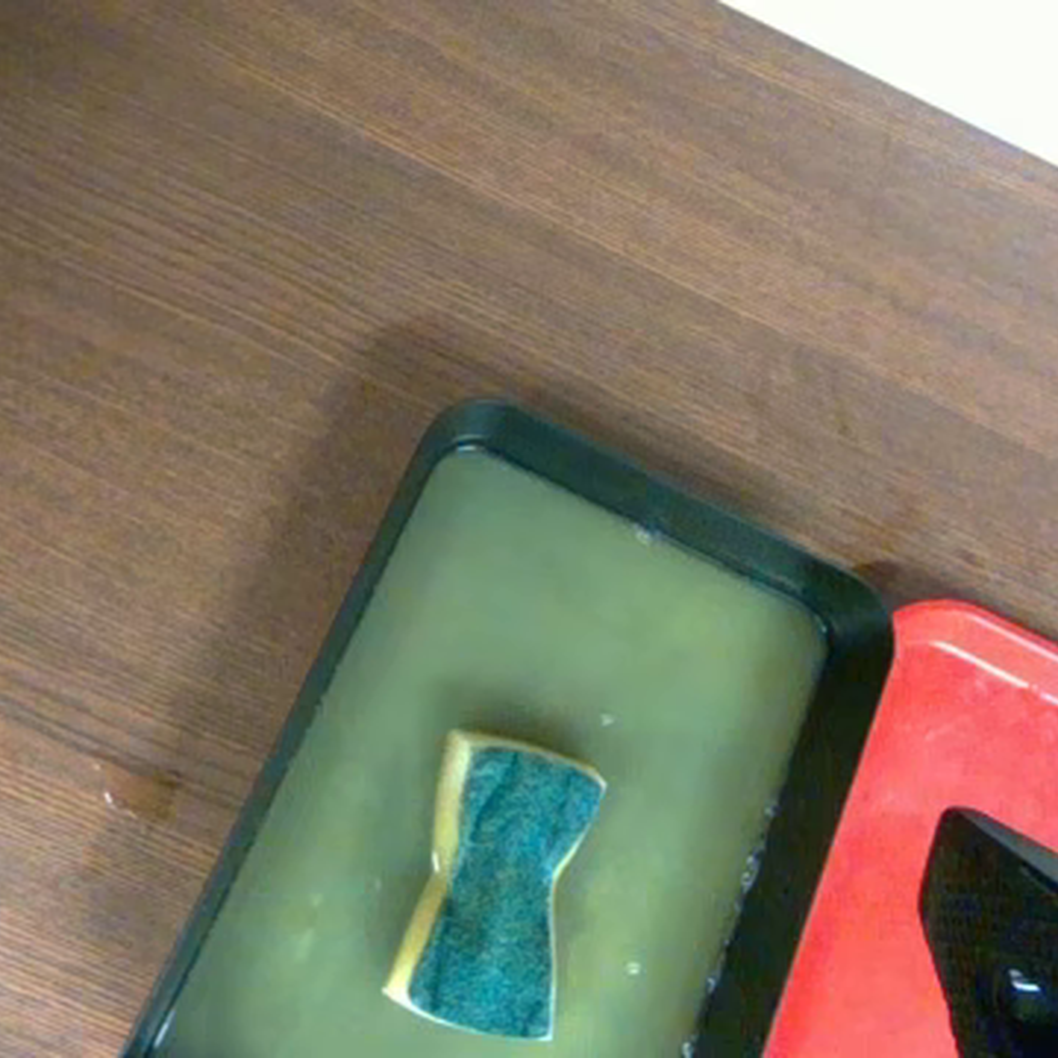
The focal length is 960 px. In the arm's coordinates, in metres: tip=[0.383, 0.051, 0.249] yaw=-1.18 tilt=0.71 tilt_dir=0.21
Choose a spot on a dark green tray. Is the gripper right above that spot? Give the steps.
Dark green tray: at (318, 677)
Spot straight below the gripper: (345, 790)
Offset right in the image ≈ -0.011 m
Offset up in the image ≈ 0.039 m
Image right, in the arm's axes = (cos(yaw), sin(yaw)) = (cos(-1.18), sin(-1.18)) = (0.381, -0.925)
Image up, in the arm's axes = (-sin(yaw), cos(yaw)) = (0.925, 0.381)
Move = offset right · image right + offset up · image up = -0.011 · (0.381, -0.925) + 0.039 · (0.925, 0.381) = (0.032, 0.025) m
New position = tip + move = (0.383, 0.051) + (0.032, 0.025) = (0.415, 0.076) m
Distance to move = √(0.032² + 0.025²) = 0.041 m
Lined up (within 0.02 m)? 0.041 ≥ 0.02, so no
